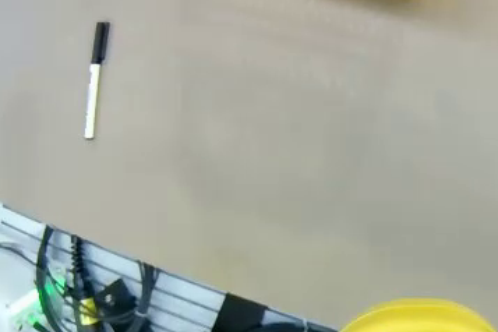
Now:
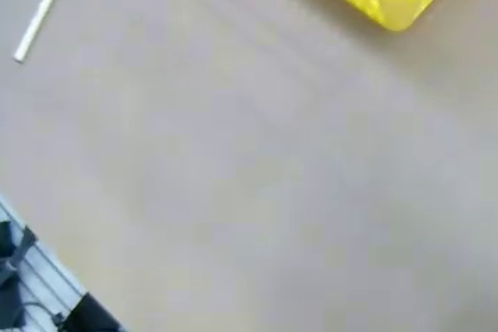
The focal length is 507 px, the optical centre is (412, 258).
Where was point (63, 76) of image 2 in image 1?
[142, 133]
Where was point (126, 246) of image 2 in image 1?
[262, 246]
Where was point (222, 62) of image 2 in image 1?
[286, 69]
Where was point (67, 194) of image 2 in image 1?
[190, 227]
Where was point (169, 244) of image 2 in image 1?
[300, 230]
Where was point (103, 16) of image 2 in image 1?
[157, 70]
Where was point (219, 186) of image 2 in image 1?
[326, 167]
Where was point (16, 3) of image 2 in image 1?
[60, 93]
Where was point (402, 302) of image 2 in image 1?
out of view
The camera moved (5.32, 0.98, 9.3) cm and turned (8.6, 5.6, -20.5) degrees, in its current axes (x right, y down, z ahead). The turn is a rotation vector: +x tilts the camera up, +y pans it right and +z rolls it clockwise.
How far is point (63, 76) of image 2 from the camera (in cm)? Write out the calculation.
Same point in image 1: (142, 133)
Lens distortion: too large to triangulate
Estimated depth ≈ 39.0 cm
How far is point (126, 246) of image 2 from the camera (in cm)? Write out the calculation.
Same point in image 1: (262, 246)
Lens distortion: too large to triangulate
Estimated depth ≈ 41.2 cm
